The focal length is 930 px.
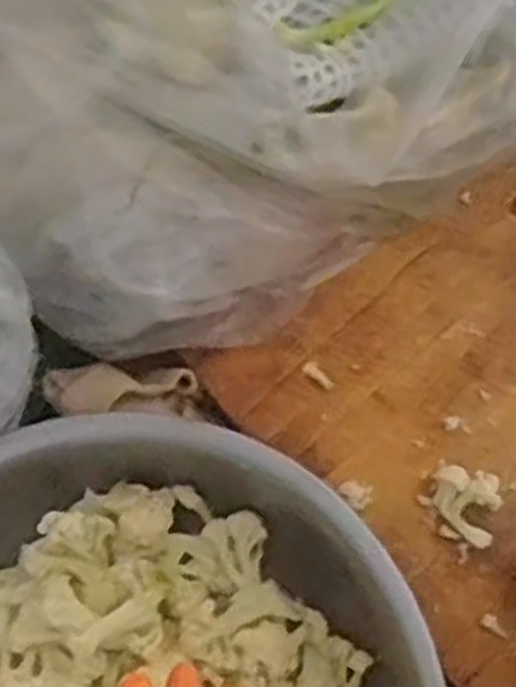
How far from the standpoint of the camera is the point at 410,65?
1.861ft

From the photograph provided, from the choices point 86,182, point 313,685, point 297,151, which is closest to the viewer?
point 297,151

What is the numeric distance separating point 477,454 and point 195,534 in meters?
0.189

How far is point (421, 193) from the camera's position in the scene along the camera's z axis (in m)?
0.618

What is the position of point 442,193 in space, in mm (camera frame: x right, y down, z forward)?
(127, -103, 630)

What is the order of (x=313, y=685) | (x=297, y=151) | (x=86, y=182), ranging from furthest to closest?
(x=313, y=685) > (x=86, y=182) > (x=297, y=151)

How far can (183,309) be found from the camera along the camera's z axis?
57.0 cm

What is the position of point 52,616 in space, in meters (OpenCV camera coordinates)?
(-0.120, 0.158, 0.553)

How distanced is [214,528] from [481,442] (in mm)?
180

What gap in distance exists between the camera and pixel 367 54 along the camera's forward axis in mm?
557

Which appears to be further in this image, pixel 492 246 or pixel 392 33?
pixel 492 246

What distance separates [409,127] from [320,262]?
4.17 inches

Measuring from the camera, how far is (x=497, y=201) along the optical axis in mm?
672

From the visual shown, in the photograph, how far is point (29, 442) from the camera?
558 millimetres

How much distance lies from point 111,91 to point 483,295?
0.993ft

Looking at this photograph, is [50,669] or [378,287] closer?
[50,669]

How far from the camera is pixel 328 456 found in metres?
0.602

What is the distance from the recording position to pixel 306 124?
0.504 metres

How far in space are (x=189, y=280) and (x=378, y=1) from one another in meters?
0.213

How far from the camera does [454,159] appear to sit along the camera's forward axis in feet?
1.950

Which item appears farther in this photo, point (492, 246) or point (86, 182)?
point (492, 246)

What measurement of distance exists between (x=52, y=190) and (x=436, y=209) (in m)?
0.263

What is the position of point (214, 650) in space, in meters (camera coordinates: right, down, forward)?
(-0.027, 0.187, 0.584)
